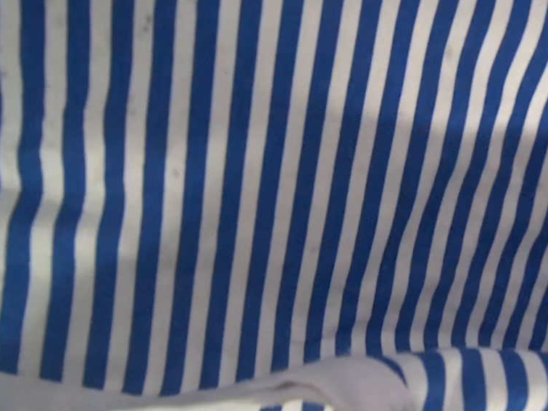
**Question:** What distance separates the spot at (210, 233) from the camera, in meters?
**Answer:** 0.149 m

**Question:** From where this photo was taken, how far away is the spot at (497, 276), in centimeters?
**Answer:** 14.8 cm

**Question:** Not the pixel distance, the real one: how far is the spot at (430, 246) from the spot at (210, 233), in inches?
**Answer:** 2.6 in

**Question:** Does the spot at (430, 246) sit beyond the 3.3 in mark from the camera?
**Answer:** yep

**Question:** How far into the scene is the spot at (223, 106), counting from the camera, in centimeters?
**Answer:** 13.7 cm

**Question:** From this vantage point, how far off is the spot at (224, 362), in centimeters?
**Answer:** 16.2 cm

